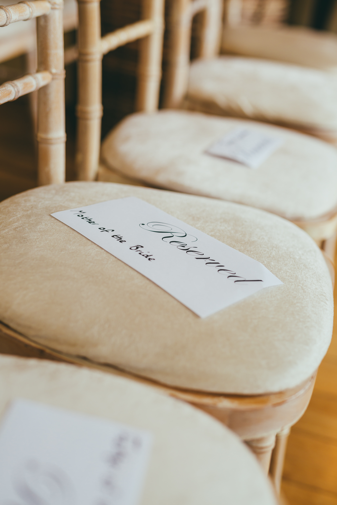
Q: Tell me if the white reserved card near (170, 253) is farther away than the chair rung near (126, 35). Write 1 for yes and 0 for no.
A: 0
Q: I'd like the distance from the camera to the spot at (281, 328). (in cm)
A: approx. 50 cm
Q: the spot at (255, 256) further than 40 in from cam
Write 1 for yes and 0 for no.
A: 0
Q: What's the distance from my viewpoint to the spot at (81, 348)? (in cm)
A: approx. 49 cm
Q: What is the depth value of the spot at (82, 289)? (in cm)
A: approx. 51 cm
